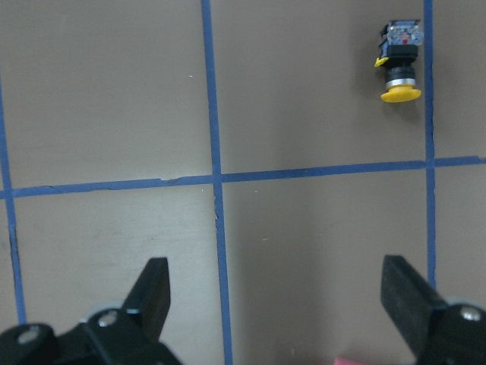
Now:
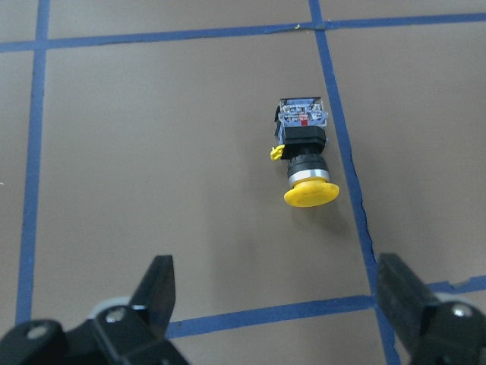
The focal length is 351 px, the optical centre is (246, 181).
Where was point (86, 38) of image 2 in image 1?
out of view
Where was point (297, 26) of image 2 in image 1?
out of view
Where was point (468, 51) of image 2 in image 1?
out of view
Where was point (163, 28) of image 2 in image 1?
out of view
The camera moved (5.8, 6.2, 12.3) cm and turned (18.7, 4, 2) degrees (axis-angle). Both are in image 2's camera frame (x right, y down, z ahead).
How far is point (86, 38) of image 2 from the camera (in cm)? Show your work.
Match in image 1: out of view, so can't triangulate
Depth by eye ≈ 31.1 cm
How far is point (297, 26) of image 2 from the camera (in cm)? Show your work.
Match in image 1: out of view, so can't triangulate
Depth by eye ≈ 33.0 cm
